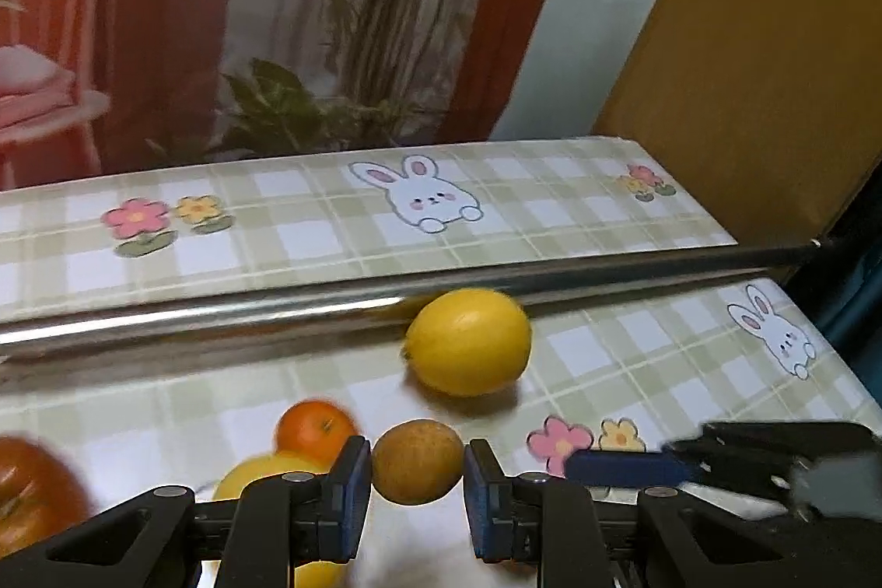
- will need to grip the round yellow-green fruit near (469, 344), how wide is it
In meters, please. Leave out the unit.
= 0.062
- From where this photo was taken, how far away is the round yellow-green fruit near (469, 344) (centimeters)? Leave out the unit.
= 27.2
